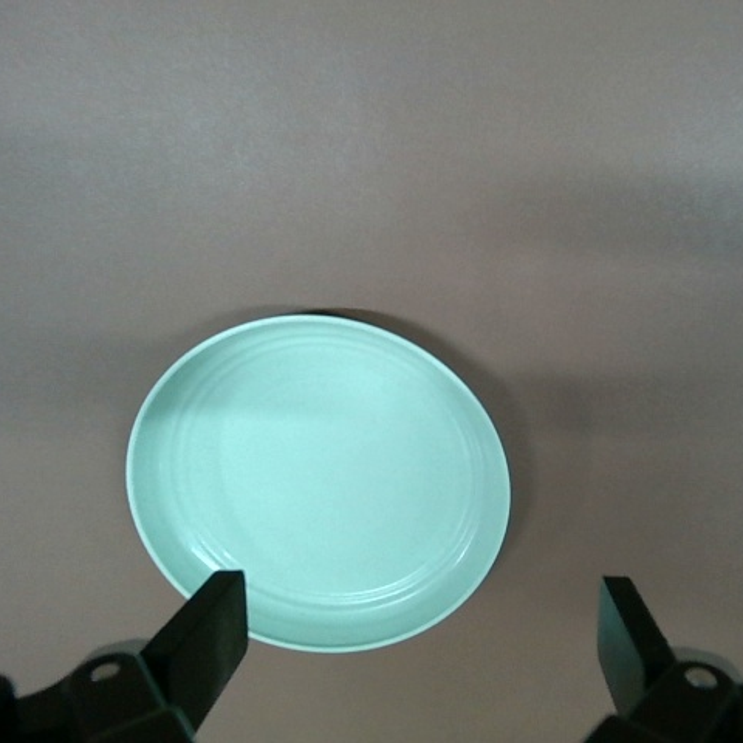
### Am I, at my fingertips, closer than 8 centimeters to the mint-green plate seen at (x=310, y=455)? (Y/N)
N

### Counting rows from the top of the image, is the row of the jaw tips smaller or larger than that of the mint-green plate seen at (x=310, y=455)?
larger

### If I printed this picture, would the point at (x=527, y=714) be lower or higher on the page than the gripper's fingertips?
lower

